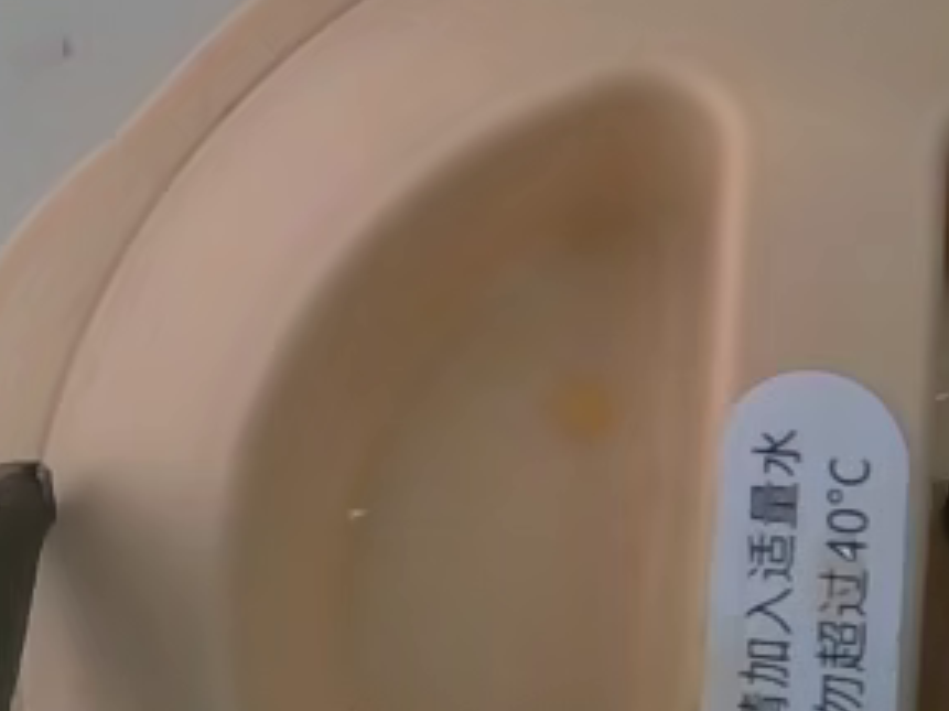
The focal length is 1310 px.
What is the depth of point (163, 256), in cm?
10.5
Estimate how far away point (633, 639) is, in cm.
10.0
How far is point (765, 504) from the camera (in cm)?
8.6
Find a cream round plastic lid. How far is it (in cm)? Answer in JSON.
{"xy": [914, 137], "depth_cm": 9.6}
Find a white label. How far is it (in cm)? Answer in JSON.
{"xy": [811, 550], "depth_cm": 8.4}
